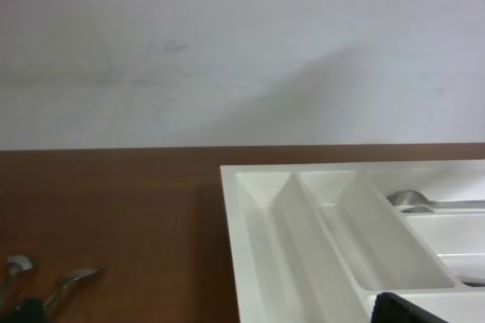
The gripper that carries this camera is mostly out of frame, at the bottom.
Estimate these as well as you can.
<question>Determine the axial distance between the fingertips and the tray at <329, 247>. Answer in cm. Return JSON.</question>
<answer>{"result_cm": 18.6}</answer>
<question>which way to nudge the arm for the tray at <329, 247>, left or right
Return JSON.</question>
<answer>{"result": "right"}</answer>
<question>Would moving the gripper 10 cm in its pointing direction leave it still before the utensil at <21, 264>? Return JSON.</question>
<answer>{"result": true}</answer>
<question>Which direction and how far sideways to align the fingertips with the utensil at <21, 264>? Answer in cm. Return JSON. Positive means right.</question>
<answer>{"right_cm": -19.6}</answer>
